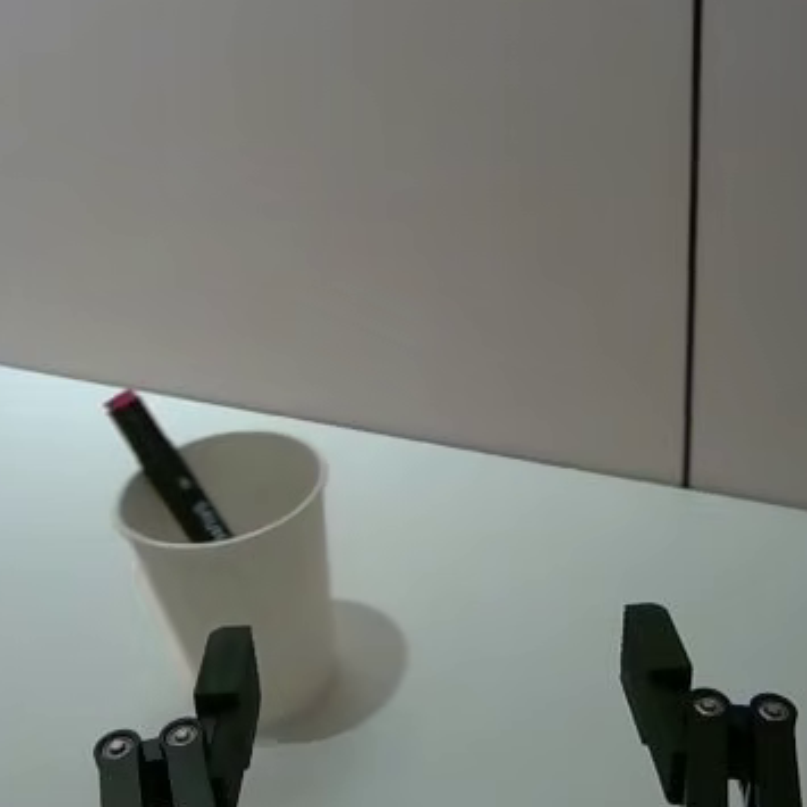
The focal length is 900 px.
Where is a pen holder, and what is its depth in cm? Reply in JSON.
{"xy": [258, 578], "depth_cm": 34.9}
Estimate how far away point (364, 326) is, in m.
0.591
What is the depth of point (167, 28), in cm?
55.2
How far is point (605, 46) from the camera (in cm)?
43.4
